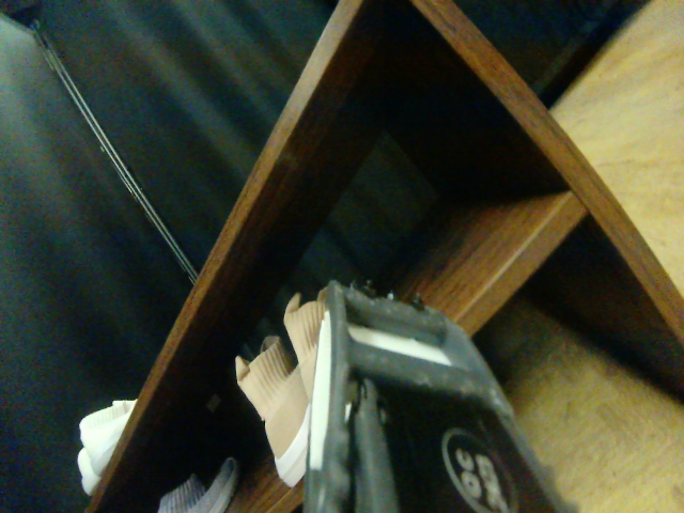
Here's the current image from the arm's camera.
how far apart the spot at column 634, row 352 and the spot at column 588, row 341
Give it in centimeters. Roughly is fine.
4
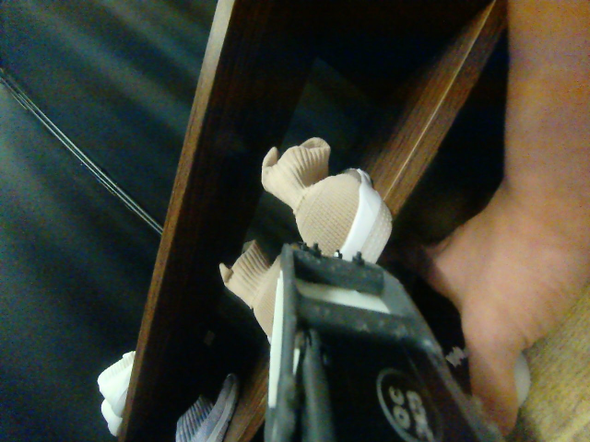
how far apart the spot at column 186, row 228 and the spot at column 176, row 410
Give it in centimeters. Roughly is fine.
27
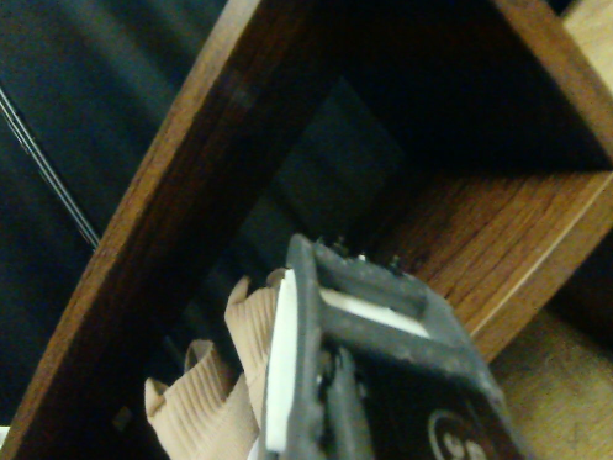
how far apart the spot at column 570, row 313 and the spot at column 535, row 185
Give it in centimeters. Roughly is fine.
13
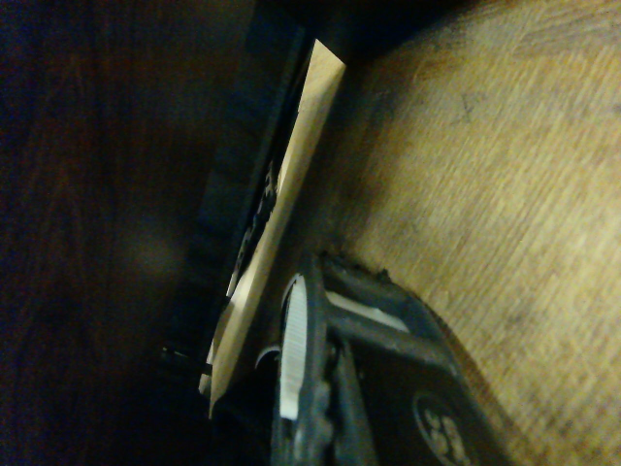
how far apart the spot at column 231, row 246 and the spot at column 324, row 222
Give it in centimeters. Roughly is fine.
31
